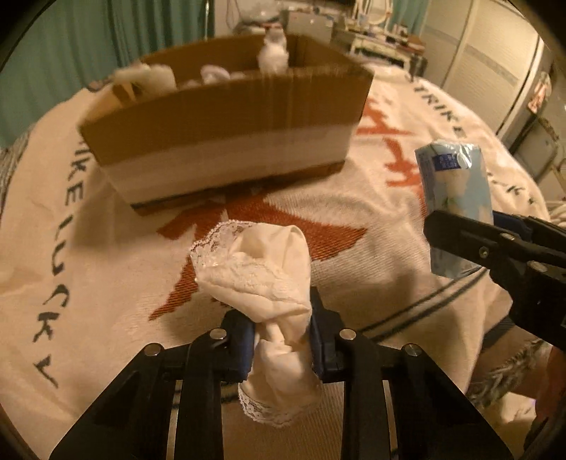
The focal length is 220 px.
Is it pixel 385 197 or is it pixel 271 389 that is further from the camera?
pixel 385 197

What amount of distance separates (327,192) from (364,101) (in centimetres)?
8.8

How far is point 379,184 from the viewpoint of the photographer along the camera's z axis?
20.7 cm

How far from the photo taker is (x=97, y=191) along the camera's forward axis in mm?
191

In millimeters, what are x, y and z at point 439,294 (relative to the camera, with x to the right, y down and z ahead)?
(128, 45, 138)

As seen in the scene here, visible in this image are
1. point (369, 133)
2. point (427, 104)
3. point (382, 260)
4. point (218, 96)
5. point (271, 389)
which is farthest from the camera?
point (427, 104)

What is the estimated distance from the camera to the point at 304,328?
3.55 inches

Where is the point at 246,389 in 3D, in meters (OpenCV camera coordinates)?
(-0.016, 0.071, 0.083)

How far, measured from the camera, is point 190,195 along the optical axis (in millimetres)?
174

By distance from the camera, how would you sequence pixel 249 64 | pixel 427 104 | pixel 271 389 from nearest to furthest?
pixel 271 389 < pixel 249 64 < pixel 427 104

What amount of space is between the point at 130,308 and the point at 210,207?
11.0 centimetres

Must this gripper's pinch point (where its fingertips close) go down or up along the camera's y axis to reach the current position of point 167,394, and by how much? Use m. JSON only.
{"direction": "down", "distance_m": 0.022}

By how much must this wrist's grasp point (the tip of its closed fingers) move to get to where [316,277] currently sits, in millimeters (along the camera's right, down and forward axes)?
(26, -6, 25)

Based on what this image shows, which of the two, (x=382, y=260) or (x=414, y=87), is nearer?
(x=382, y=260)

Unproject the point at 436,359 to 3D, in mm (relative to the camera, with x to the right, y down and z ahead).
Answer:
(120, 93, 116)

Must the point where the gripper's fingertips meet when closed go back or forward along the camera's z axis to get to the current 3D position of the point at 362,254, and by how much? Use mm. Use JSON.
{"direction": "forward", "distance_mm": 33}

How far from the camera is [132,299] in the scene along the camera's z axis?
140 mm

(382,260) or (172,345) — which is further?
(382,260)

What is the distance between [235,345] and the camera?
7.6cm

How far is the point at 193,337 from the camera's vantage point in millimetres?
131

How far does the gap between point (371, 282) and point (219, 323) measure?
0.114m

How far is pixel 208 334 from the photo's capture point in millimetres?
78

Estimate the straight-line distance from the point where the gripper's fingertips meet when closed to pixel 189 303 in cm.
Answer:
7.0

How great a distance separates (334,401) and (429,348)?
0.082 meters

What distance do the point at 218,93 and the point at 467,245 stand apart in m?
0.151

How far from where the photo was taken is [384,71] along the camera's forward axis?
407 mm

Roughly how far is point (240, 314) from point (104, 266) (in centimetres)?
15.8
